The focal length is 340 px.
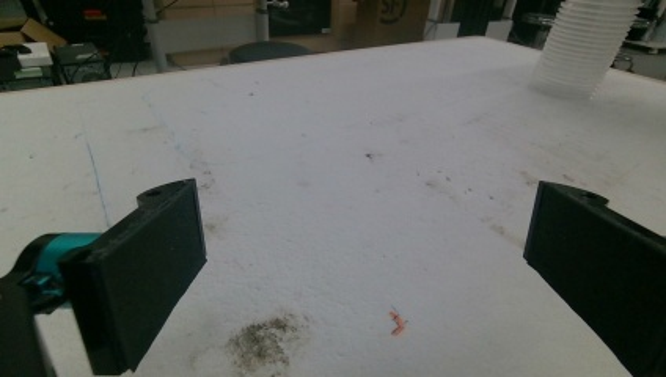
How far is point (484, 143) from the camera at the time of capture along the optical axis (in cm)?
28.3

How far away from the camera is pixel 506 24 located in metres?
2.358

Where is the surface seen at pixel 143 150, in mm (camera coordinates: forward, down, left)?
(241, -27, 134)

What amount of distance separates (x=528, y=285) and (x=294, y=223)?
0.119 metres

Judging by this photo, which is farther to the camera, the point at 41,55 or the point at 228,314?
the point at 41,55

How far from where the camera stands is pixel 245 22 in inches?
68.31

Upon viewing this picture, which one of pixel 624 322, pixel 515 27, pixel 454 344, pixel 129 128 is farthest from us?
pixel 515 27

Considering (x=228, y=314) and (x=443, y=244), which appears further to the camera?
(x=443, y=244)

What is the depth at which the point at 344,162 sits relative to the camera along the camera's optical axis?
243mm

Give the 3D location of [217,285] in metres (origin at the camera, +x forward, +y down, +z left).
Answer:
(0.149, 0.043, 0.050)

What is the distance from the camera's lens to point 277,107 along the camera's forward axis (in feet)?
1.048

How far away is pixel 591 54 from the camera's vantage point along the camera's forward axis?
351 millimetres

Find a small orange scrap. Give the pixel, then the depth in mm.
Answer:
(398, 321), 139 mm

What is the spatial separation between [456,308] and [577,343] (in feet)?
0.155

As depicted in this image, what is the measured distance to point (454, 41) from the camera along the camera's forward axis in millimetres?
639

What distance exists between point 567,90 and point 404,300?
1.189 feet

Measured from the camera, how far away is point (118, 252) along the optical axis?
0.062m

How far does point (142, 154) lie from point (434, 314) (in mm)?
213
